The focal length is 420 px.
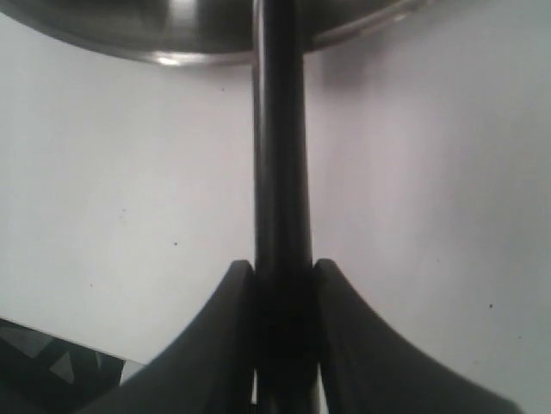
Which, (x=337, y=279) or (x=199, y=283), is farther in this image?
(x=199, y=283)

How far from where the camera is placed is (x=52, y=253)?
0.566ft

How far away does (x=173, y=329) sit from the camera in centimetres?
17.1

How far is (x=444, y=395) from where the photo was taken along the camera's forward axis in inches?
2.49

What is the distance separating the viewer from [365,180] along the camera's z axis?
0.14 meters

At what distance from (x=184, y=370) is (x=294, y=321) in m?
0.03

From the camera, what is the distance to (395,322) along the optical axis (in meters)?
0.15

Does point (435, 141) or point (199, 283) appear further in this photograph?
point (199, 283)

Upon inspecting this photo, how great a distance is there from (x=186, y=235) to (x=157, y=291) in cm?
2.8

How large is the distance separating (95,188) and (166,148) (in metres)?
0.03

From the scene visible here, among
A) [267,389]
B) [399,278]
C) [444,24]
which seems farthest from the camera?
[399,278]

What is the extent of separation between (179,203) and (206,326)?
7.4 cm

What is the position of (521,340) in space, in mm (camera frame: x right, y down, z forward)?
(71, 46, 143)

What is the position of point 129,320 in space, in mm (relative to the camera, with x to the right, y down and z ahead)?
(-67, 51, 174)

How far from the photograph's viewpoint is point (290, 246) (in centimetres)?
10.2

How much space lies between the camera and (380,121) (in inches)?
5.26

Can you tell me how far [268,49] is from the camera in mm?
106

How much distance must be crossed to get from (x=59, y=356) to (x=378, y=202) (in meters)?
0.25

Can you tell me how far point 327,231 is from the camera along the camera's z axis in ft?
0.48

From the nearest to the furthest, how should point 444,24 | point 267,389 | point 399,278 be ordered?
1. point 267,389
2. point 444,24
3. point 399,278

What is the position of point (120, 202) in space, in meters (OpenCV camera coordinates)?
(-0.065, 0.003, 0.160)

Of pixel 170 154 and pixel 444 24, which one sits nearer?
pixel 444 24

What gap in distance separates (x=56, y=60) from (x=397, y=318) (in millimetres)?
149
